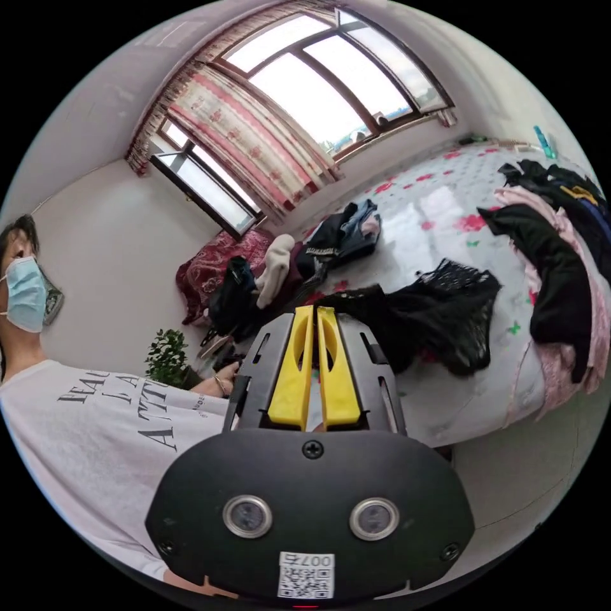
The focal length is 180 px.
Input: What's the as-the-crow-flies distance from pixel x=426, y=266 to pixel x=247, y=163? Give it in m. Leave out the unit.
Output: 1.96
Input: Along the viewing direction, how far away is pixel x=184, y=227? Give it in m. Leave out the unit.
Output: 1.75
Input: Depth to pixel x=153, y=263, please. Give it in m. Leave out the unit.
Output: 1.39
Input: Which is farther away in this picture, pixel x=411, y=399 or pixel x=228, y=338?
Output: pixel x=228, y=338
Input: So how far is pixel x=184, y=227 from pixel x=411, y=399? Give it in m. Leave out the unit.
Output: 2.54
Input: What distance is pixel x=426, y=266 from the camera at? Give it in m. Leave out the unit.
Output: 0.54
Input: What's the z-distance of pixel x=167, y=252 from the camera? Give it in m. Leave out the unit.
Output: 1.52
